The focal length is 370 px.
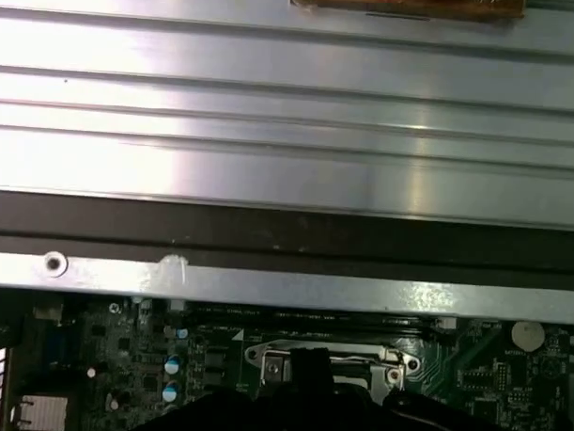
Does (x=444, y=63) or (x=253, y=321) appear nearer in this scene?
(x=253, y=321)

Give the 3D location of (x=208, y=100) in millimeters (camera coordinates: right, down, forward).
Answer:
(-52, -76, 246)

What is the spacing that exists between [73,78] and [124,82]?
0.03 meters

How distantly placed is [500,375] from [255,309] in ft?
0.50

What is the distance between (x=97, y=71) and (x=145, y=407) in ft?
0.70

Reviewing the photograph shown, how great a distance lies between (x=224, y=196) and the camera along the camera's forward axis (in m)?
0.24

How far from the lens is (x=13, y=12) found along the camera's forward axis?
9.65 inches

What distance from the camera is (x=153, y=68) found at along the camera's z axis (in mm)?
245

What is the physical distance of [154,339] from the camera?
0.22m

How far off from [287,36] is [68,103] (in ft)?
0.50

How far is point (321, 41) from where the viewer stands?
0.25 meters

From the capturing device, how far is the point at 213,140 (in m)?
0.24

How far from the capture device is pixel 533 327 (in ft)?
0.71

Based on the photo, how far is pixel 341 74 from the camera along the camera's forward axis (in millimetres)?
251

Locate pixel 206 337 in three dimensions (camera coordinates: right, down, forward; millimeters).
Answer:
(-47, 71, 217)

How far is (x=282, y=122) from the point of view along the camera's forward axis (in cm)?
24.7

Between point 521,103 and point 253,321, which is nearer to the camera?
point 253,321

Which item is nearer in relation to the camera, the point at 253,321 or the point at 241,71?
the point at 253,321

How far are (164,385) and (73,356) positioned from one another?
0.06 m

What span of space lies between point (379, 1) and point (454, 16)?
0.05m

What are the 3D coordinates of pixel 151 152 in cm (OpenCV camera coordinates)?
(-8.8, -4.1, 24.2)
